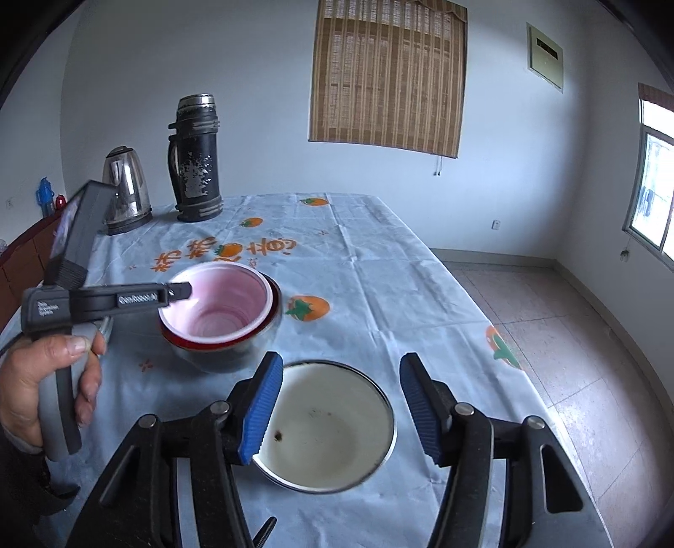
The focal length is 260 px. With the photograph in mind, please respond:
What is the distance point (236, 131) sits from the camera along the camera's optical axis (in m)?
1.475

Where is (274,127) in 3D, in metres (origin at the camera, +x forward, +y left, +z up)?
(1.507, 0.450, 1.133)

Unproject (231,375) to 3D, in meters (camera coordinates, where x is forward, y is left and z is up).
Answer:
(0.232, 0.107, -0.085)

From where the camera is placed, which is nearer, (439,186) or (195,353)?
(195,353)

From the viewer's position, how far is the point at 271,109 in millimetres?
1425

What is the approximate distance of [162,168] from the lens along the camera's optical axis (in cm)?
151.1

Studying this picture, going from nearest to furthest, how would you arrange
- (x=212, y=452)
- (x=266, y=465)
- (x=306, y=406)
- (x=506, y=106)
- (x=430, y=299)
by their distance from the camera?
1. (x=212, y=452)
2. (x=266, y=465)
3. (x=306, y=406)
4. (x=430, y=299)
5. (x=506, y=106)

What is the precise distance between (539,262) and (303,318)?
10.423ft

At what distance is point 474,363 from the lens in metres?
0.263

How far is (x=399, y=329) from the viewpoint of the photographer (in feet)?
1.009

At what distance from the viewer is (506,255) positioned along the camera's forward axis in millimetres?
2284

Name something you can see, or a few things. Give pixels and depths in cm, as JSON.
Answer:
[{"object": "steel bowl", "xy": [236, 356], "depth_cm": 19.8}]

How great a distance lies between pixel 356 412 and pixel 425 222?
2.094m

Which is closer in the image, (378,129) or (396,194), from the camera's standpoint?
(378,129)

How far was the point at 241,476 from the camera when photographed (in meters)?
0.152

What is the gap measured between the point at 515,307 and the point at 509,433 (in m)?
2.143

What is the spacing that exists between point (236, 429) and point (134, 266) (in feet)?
1.620

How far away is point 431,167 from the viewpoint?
1.783m
